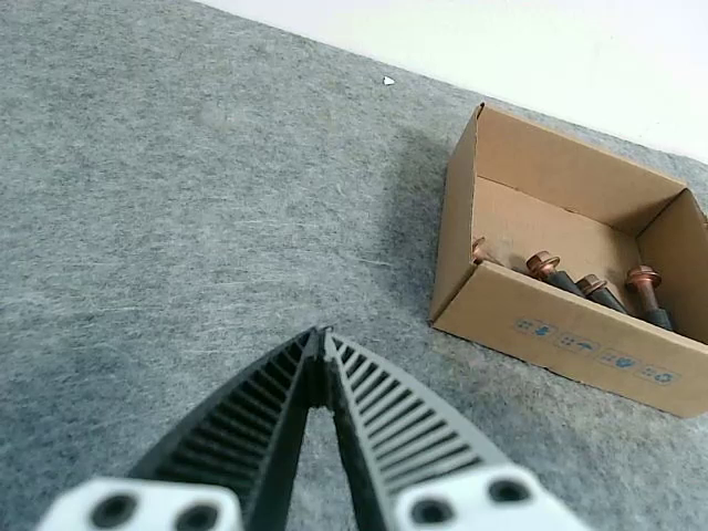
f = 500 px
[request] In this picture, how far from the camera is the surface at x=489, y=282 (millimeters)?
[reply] 221 millimeters
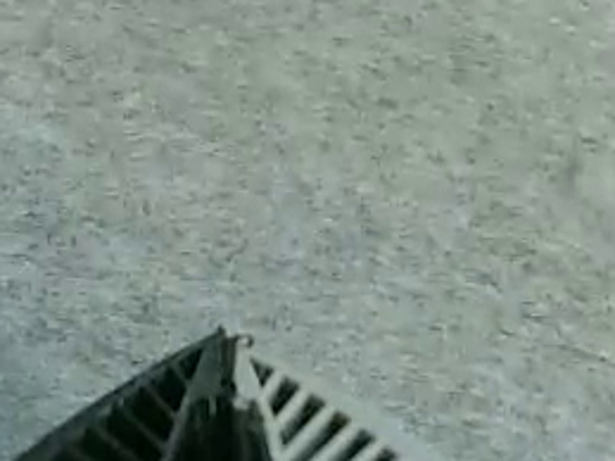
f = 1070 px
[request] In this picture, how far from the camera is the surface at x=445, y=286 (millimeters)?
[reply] 287 millimeters
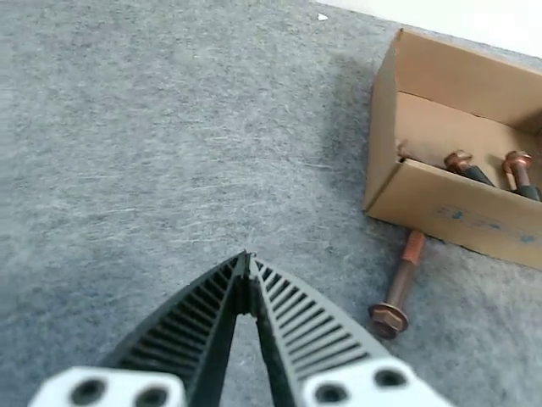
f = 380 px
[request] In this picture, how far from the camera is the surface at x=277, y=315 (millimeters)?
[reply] 101 millimeters
